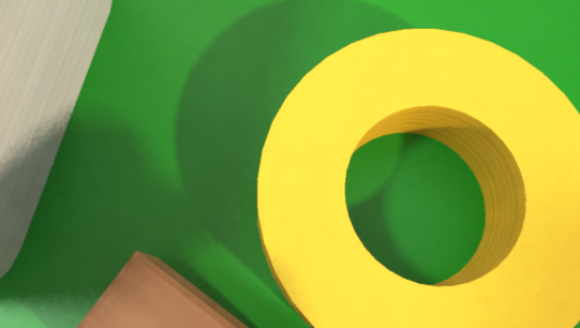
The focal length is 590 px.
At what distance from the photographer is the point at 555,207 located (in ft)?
0.348

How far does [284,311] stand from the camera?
118 mm

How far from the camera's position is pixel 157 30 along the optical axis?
0.129 m

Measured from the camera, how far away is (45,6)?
99 millimetres

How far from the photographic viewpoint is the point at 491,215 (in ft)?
0.398

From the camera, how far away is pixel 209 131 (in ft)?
0.410

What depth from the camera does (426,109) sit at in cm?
11.1

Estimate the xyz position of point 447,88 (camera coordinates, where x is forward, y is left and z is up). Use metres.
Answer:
(0.110, -0.029, 0.014)

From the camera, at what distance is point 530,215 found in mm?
106

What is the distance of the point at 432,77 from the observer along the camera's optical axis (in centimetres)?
11.0
